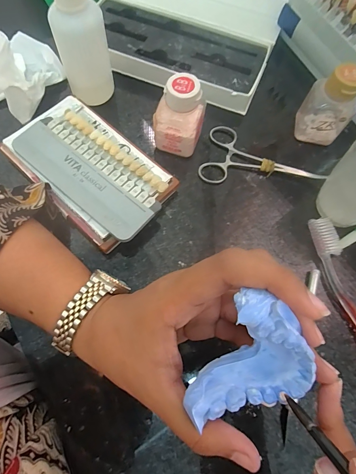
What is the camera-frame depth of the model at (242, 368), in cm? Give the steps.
Edges: (265, 290), (199, 432)
Actual size across the view ≈ 6.8 cm
Size in the image = √((265 − 199)² + (432 − 290)²) = 157 px
Focal length ≈ 290 px
Distance from the camera = focal length × actual size ÷ size in the image = 290 × 6.8 ÷ 157 = 12.6 cm
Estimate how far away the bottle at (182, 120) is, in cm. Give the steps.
Edges: (192, 74), (168, 153)
Actual size across the view ≈ 7.8 cm
Size in the image = √((192 − 168)² + (153 − 74)²) = 83 px
Distance from the camera = focal length × actual size ÷ size in the image = 290 × 7.8 ÷ 83 = 27.3 cm
